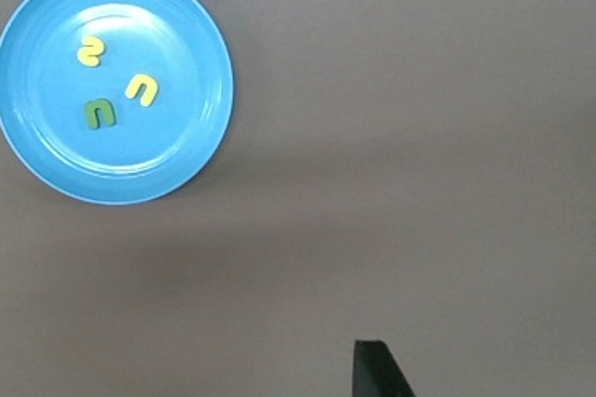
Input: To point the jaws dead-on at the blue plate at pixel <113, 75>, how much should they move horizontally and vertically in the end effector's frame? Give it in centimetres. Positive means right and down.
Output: -7.1, -6.7
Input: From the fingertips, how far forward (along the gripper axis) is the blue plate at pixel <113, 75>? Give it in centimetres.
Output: 37.1
